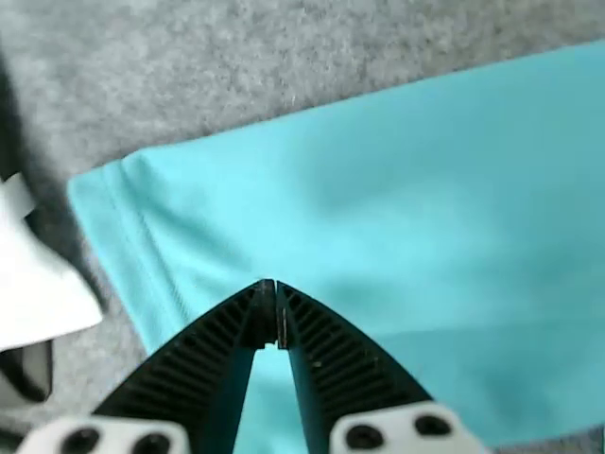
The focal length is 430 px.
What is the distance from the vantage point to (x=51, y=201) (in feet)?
0.542

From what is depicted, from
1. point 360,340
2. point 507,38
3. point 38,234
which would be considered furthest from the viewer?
point 38,234

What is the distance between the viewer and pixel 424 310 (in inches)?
6.68

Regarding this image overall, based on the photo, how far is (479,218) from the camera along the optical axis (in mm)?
158

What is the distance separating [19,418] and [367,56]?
20.8 centimetres

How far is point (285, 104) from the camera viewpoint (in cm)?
15.1

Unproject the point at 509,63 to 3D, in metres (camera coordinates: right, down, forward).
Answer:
(0.073, -0.053, 0.144)

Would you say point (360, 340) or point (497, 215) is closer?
point (360, 340)

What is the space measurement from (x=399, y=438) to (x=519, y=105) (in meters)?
0.123

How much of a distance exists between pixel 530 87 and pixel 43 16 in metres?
0.167

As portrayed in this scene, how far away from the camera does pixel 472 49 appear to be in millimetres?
146

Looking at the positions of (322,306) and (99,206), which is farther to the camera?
(99,206)

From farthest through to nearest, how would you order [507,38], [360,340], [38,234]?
1. [38,234]
2. [507,38]
3. [360,340]

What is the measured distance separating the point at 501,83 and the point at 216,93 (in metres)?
0.097

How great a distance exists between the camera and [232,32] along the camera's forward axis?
146 mm

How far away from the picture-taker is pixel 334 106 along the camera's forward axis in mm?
150

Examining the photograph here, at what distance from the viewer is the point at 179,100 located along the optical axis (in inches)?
6.01

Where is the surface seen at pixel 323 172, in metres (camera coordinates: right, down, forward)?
(0.012, -0.018, 0.156)

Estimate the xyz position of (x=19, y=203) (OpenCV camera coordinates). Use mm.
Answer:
(-100, -7, 160)

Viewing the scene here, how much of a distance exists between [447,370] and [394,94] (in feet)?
0.365

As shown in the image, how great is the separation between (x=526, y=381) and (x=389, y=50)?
0.461ft

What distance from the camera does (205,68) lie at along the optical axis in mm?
149
